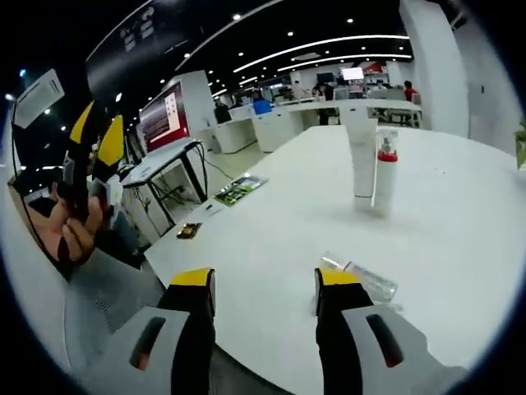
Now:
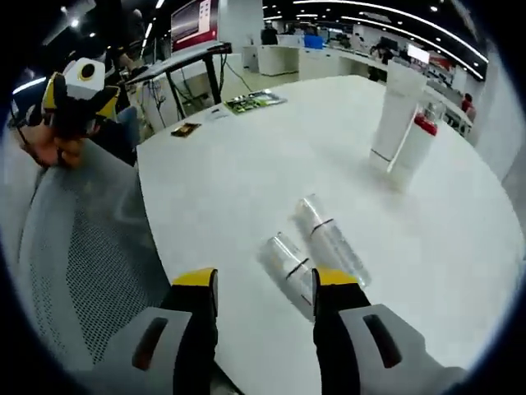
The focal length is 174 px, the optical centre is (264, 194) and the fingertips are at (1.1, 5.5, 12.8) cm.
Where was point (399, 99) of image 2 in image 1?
[361, 148]
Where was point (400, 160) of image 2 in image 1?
[378, 193]
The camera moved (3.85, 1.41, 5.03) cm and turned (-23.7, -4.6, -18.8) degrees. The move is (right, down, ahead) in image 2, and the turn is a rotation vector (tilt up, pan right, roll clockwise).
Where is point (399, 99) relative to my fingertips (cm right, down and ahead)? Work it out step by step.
Same point in image 1: (361, 148)
Lens distortion: too large to triangulate
Depth ≈ 15.7 cm
Right of the camera ≈ 18.3 cm
Down from the camera ≈ -12.8 cm
From the fingertips = (right, down, depth) - fingertips = (18.3, -12.8, 15.7) - (1.1, 5.5, 12.8) = (17.2, -18.3, 2.9) cm
Would the fingertips close on that exact spot? no
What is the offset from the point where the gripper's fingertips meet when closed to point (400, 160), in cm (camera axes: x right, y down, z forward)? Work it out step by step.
Same point in image 1: (378, 193)
Lens distortion: too large to triangulate
Depth ≈ 19.5 cm
Right of the camera ≈ 20.0 cm
Down from the camera ≈ -4.9 cm
From the fingertips = (right, down, depth) - fingertips = (20.0, -4.9, 19.5) - (1.1, 5.5, 12.8) = (18.9, -10.4, 6.7) cm
Would the fingertips close on that exact spot? no
